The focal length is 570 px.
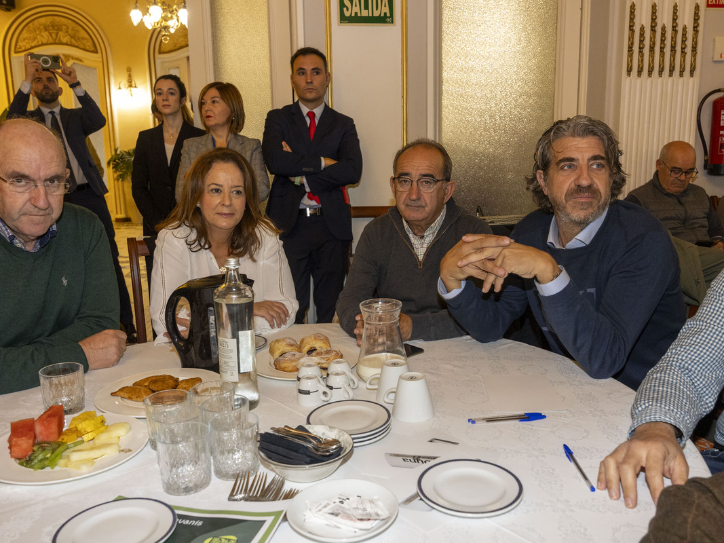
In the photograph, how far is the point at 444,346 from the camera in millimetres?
1737

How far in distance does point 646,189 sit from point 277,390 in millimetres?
3913

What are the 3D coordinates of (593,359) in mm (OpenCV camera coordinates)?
(588, 223, 1447)

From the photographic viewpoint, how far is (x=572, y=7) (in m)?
4.50

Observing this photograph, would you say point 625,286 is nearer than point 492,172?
Yes

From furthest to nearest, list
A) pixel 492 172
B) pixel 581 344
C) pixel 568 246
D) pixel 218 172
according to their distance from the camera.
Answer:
1. pixel 492 172
2. pixel 218 172
3. pixel 568 246
4. pixel 581 344

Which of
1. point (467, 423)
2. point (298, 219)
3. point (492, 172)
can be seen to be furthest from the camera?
point (492, 172)

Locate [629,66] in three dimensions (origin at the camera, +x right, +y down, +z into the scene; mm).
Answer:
(2130, -1634, 4528)

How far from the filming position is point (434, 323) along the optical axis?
5.97ft

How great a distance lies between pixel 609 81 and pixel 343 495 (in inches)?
181

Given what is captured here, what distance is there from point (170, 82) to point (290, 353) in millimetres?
2974

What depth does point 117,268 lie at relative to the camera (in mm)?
3782

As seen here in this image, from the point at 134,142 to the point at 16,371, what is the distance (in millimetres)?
11052

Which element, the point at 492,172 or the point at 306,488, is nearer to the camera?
the point at 306,488

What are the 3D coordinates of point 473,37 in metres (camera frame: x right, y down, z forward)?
(0.86, -1.81, 4.44)

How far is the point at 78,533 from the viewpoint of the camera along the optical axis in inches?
33.2

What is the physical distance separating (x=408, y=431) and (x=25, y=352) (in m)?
0.99

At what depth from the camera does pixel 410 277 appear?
2.33m

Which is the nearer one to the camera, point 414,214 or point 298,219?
point 414,214

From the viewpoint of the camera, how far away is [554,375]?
1.48 metres

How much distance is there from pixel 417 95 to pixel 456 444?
144 inches

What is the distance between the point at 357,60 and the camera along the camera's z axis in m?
4.24

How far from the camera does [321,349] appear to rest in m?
1.59
